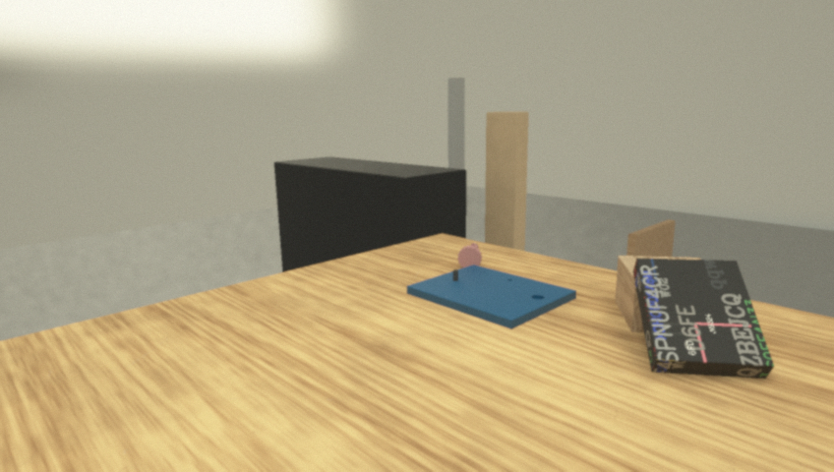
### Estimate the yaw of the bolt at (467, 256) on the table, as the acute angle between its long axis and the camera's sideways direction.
78 deg

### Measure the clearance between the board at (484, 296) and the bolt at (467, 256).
0.5 cm

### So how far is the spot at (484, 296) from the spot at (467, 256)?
11.9 cm

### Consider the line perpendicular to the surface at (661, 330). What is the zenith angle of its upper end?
33 deg

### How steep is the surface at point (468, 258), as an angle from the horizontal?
90 deg

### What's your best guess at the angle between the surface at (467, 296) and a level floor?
0 deg

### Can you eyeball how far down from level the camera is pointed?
13 deg

